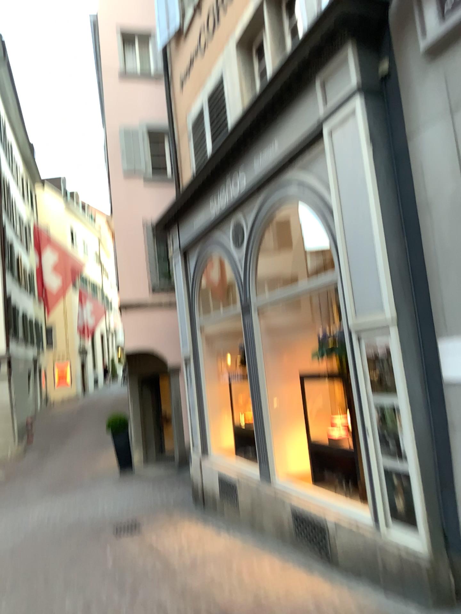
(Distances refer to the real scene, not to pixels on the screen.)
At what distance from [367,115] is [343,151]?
33cm

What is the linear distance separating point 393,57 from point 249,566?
4385 mm

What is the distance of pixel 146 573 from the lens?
4.69m

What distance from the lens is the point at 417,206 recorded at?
11.9 ft

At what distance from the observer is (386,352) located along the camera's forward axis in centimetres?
372

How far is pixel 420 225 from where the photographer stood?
3.61 metres

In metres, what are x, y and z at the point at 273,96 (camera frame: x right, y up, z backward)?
(0.40, 1.86, -4.62)

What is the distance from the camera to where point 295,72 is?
4328 millimetres

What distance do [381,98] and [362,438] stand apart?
258 cm

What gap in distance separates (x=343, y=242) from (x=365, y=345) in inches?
33.3

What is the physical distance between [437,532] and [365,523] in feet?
2.64

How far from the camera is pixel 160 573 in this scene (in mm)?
4660

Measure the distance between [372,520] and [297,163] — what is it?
309 centimetres

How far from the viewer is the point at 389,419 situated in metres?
3.75

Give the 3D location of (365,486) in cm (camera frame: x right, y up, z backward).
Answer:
(107, -148, -403)

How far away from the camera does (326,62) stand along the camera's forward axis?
4.11 metres

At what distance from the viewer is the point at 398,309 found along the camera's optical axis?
3609mm

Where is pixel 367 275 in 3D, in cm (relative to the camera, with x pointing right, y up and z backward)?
(103, 18, -382)
